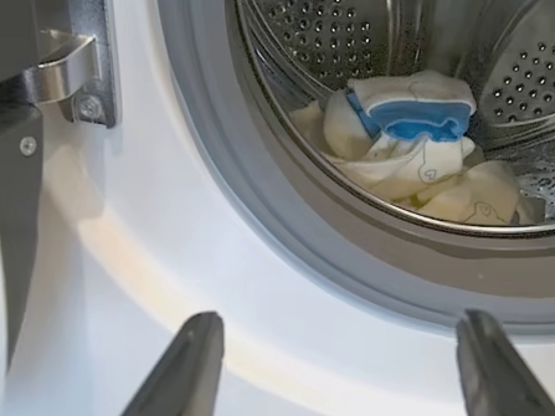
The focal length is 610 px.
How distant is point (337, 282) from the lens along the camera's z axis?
314 millimetres

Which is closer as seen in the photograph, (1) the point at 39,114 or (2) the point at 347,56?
(1) the point at 39,114

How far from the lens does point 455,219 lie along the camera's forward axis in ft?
1.328

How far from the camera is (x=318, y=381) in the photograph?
1.169 ft

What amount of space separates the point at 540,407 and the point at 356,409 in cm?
30.2

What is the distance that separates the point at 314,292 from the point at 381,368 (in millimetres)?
69

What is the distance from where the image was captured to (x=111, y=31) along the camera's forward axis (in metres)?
0.257

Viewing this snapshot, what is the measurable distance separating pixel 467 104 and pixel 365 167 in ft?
0.272

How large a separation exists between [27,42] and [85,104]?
0.177 ft

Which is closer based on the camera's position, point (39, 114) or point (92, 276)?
point (39, 114)

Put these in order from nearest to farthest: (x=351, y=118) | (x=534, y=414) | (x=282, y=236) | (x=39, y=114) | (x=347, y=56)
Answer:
(x=534, y=414)
(x=39, y=114)
(x=282, y=236)
(x=351, y=118)
(x=347, y=56)

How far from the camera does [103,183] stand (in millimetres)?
306

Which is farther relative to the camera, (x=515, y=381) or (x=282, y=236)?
(x=282, y=236)

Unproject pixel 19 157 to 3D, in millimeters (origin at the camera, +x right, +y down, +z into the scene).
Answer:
(-97, -19, 241)

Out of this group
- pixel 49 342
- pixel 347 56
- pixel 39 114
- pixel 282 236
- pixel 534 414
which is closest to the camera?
pixel 534 414

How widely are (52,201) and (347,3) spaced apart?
39.0 cm

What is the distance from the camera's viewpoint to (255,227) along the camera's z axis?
0.303 m

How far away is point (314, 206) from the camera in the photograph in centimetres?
30.0

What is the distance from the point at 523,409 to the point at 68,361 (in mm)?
348

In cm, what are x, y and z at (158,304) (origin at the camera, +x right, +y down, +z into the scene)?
(-6.3, 5.3, 33.1)

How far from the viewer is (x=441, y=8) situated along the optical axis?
1.930 ft

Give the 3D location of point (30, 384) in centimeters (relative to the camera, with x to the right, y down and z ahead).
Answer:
(-15.7, 11.4, 39.9)

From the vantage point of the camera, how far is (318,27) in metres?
0.603
